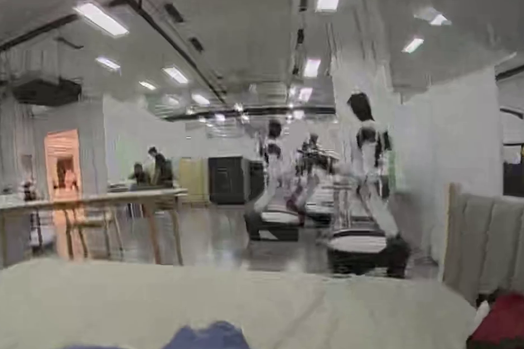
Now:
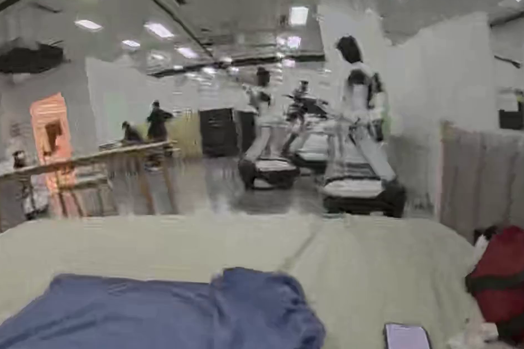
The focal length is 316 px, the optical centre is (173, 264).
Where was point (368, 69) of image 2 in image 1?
[377, 127]
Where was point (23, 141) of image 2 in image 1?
[34, 173]
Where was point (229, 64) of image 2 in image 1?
[240, 112]
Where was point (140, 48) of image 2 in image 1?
[156, 91]
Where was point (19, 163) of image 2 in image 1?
[29, 195]
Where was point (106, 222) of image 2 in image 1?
[111, 265]
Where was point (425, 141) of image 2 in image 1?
[430, 197]
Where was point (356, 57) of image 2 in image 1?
[366, 114]
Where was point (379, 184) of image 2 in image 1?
[383, 241]
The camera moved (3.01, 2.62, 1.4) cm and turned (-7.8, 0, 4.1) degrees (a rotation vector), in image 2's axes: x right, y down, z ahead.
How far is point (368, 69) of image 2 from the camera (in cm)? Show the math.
Match in image 1: (377, 127)
Lens distortion: too large to triangulate
Depth ≈ 181.0 cm
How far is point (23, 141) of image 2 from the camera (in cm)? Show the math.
Match in image 1: (34, 173)
Lens distortion: too large to triangulate
Depth ≈ 736.7 cm
